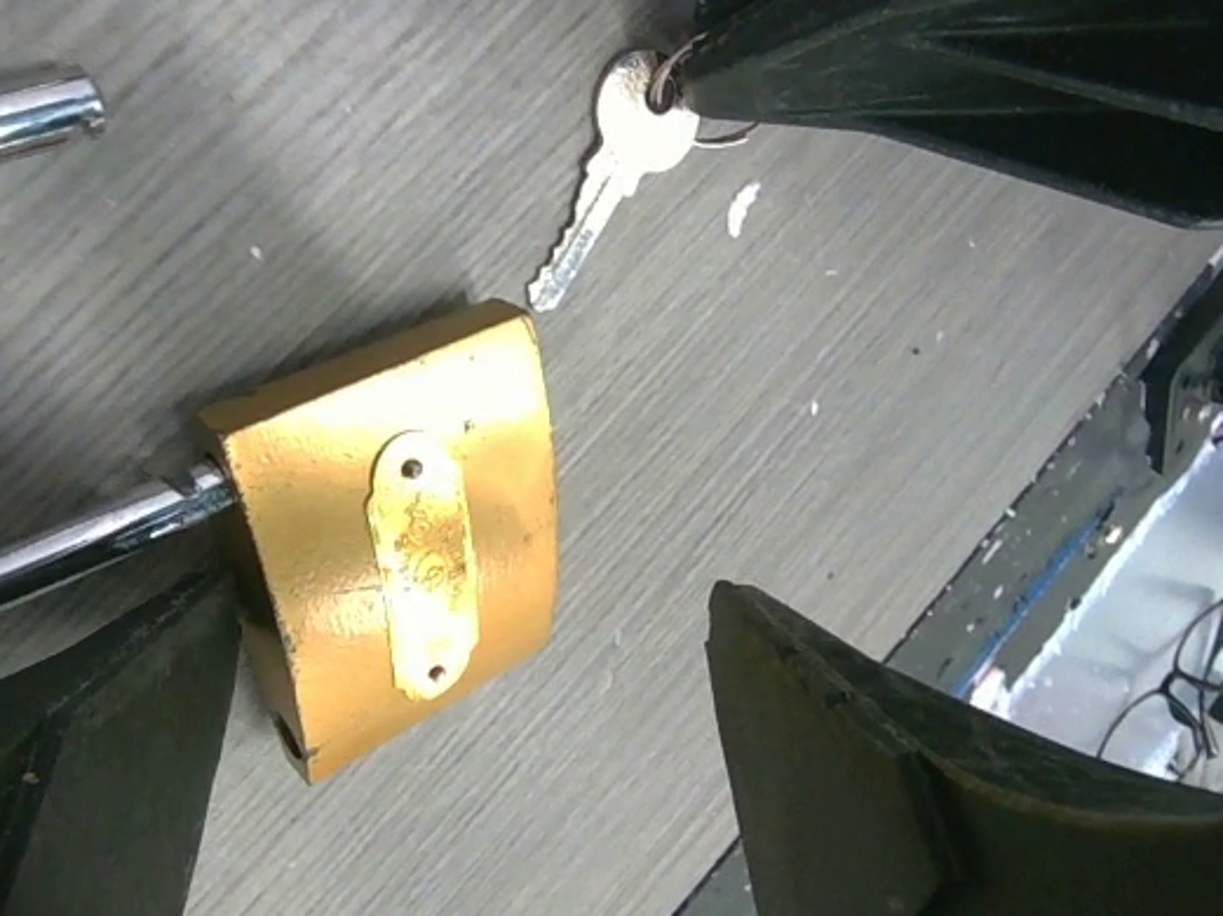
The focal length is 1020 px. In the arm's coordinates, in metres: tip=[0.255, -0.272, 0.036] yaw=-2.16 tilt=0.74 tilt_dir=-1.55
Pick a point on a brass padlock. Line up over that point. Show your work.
Brass padlock: pixel (386, 454)
Spot straight below the gripper: (444, 577)
Gap right in the picture ≈ -0.009 m
Gap up in the picture ≈ 0.023 m
Picture right, in the arm's axes = (cos(yaw), sin(yaw)) = (cos(-2.16), sin(-2.16)) = (-0.556, -0.831)
Picture up, in the arm's axes = (-sin(yaw), cos(yaw)) = (0.831, -0.556)
Move = gap right · picture right + gap up · picture up = -0.009 · (-0.556, -0.831) + 0.023 · (0.831, -0.556) = (0.024, -0.005) m
New position = tip + move = (0.255, -0.272) + (0.024, -0.005) = (0.279, -0.277) m
Distance to move = √(0.024² + (-0.005)²) = 0.025 m
Already lined up (within 0.02 m)? 0.025 ≥ 0.02, so no
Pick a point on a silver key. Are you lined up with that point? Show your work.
Silver key: pixel (642, 137)
Spot straight below the gripper: (444, 577)
Gap right in the picture ≈ 0.051 m
Gap up in the picture ≈ 0.057 m
Picture right, in the arm's axes = (cos(yaw), sin(yaw)) = (cos(-2.16), sin(-2.16)) = (-0.556, -0.831)
Picture up, in the arm's axes = (-sin(yaw), cos(yaw)) = (0.831, -0.556)
Move = gap right · picture right + gap up · picture up = 0.051 · (-0.556, -0.831) + 0.057 · (0.831, -0.556) = (0.019, -0.074) m
New position = tip + move = (0.255, -0.272) + (0.019, -0.074) = (0.274, -0.346) m
Distance to move = √(0.019² + (-0.074)²) = 0.076 m
Lined up (within 0.02 m)? 0.076 ≥ 0.02, so no
